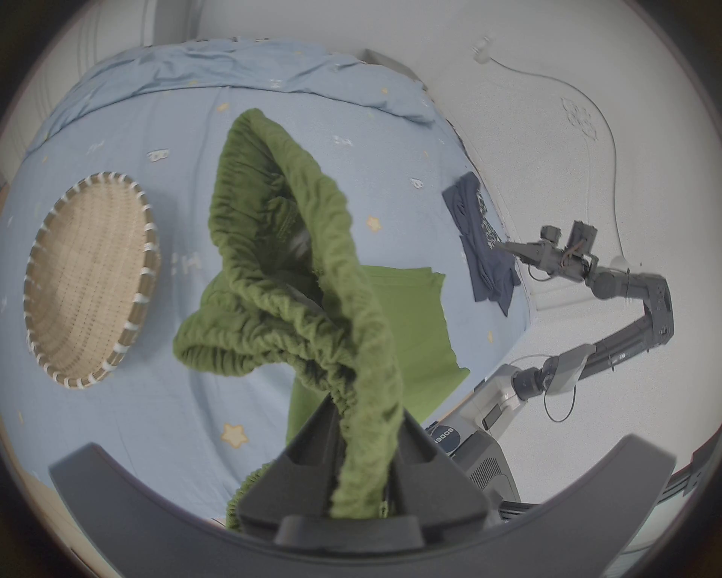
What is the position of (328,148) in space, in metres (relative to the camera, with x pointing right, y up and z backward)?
(-0.072, 0.321, -0.382)

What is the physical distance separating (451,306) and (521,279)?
0.549 metres

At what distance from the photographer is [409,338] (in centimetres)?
34.4

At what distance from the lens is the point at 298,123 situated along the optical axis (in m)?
0.363

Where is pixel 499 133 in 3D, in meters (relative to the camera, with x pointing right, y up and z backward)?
(0.658, 0.731, -0.634)

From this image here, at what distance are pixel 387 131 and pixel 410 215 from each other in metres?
0.325

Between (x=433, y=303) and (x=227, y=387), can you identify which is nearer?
(x=227, y=387)

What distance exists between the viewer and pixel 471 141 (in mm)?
772

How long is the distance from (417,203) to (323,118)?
1.104 ft

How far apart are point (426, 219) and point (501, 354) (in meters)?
0.466

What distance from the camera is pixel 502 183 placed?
70.9cm

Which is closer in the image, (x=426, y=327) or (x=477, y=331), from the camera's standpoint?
(x=426, y=327)

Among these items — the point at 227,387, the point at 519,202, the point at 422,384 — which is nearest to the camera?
the point at 227,387

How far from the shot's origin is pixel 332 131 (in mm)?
404

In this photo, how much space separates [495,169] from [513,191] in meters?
0.148

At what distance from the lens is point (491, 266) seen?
0.549m

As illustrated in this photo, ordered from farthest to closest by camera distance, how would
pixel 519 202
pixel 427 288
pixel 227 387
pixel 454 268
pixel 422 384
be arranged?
pixel 519 202, pixel 454 268, pixel 427 288, pixel 422 384, pixel 227 387

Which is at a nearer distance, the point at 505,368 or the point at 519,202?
the point at 505,368

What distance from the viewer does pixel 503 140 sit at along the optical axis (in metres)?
0.632

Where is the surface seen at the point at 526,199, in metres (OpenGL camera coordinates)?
(0.720, 0.388, -0.634)

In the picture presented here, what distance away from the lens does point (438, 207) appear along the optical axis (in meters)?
0.514

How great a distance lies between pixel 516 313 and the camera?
1.979 feet

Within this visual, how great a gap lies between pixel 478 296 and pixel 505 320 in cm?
18.2
